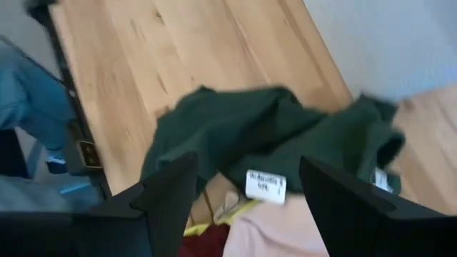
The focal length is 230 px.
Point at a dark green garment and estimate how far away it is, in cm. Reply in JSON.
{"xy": [264, 135], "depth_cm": 33.8}
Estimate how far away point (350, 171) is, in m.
0.25
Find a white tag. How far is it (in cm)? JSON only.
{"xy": [265, 183], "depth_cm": 28.5}
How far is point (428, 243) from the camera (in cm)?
4.7
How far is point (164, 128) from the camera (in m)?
0.35
